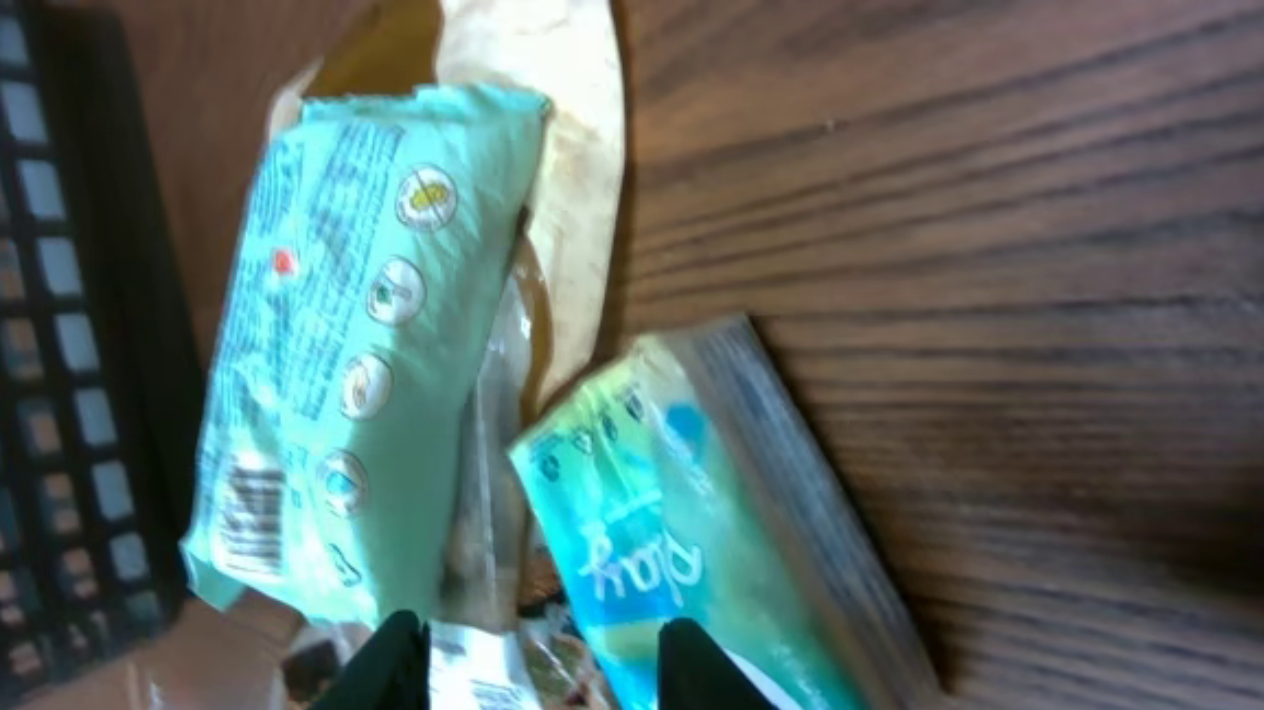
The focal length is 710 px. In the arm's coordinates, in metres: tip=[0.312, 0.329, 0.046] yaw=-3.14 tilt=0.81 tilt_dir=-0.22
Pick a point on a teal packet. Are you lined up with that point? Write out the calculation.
Teal packet: pixel (684, 491)
Where the gripper would land, going straight down: (688, 577)
Offset right in the image: about -0.002 m
Offset up in the image: about 0.014 m
Image right, in the arm's axes = (cos(yaw), sin(yaw)) = (cos(-3.14), sin(-3.14)) = (-1.000, -0.002)
Image up, in the arm's axes = (-sin(yaw), cos(yaw)) = (0.002, -1.000)
Move = offset right * image right + offset up * image up = -0.002 * (-1.000, -0.002) + 0.014 * (0.002, -1.000) = (0.002, -0.014) m
Goal = tip + move = (0.312, 0.329) + (0.002, -0.014) = (0.314, 0.315) m
Length of the move = sqrt(0.002^2 + (-0.014)^2) = 0.014 m
Lined up (within 0.02 m)? 0.014 < 0.02, so yes
